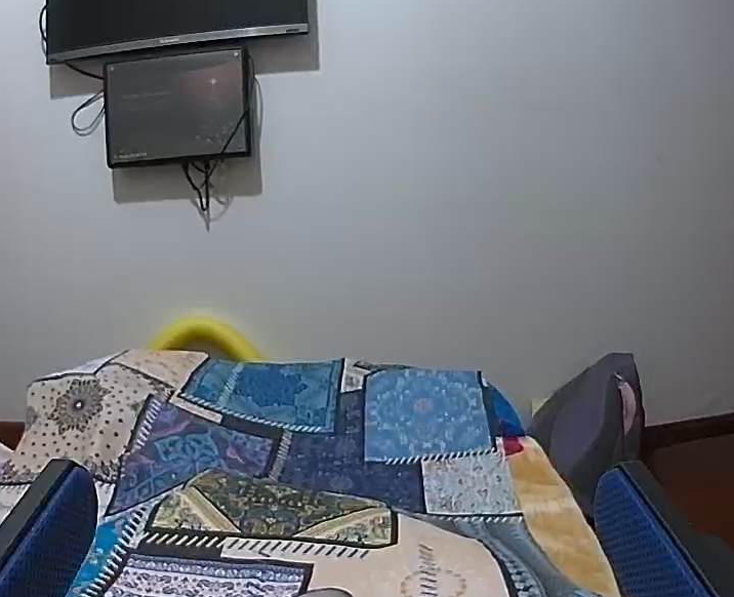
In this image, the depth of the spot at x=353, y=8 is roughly 158 cm.
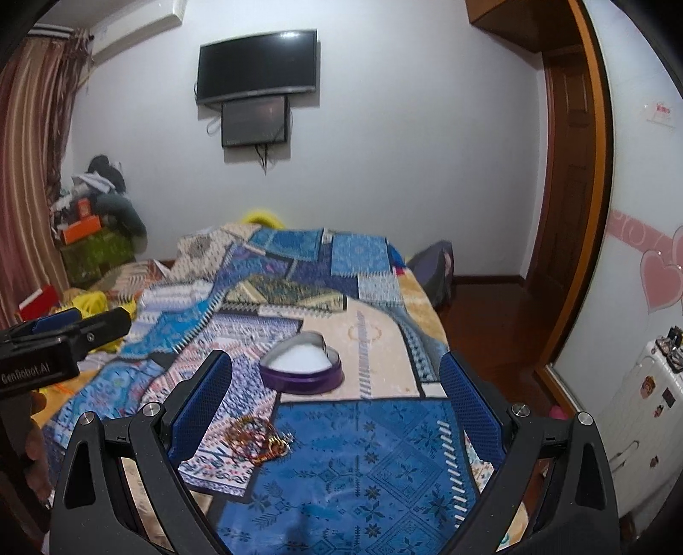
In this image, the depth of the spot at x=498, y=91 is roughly 121 cm.
